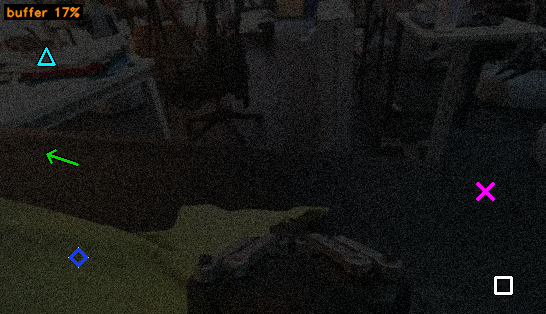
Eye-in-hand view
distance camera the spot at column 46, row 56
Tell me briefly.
Close to 90.3 cm.

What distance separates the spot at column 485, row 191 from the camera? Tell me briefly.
Depth: 31.2 cm.

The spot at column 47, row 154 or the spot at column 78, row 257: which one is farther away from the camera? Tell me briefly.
The spot at column 47, row 154 is more distant.

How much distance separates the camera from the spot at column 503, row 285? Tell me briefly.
Estimated at 22.4 cm.

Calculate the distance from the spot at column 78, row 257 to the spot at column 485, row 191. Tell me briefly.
Somewhere around 43.5 cm.

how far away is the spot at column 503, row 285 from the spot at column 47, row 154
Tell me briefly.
About 63.8 cm.

